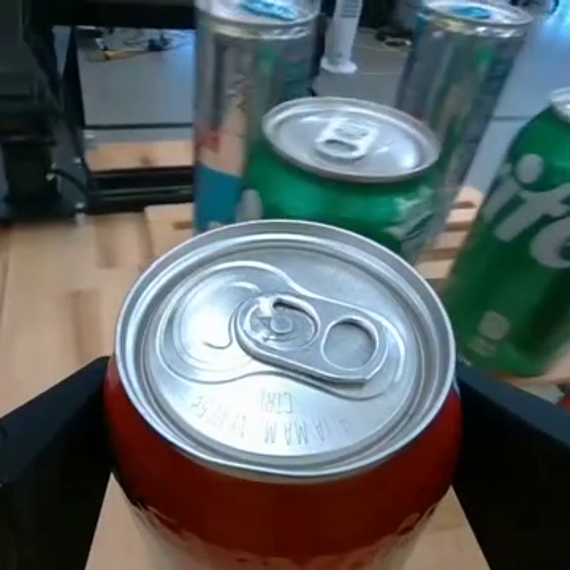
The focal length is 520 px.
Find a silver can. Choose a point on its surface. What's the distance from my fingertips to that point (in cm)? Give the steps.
Where the fingertips would meet: at (282, 376), depth ≈ 10.9 cm
Silver can: at (469, 30), depth ≈ 24.6 cm
Forward = object depth − fingertip depth = 24.6 − 10.9 = 13.7 cm
Right of the fingertips ≈ 10.3 cm
Down from the fingertips ≈ -14.2 cm
Distance = √(forward² + right² + down²) = √(13.7² + 10.3² + (-14.2)²) = 22.3 cm
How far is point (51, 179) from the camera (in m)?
0.597
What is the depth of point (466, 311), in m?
0.242
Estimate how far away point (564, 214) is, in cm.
19.3
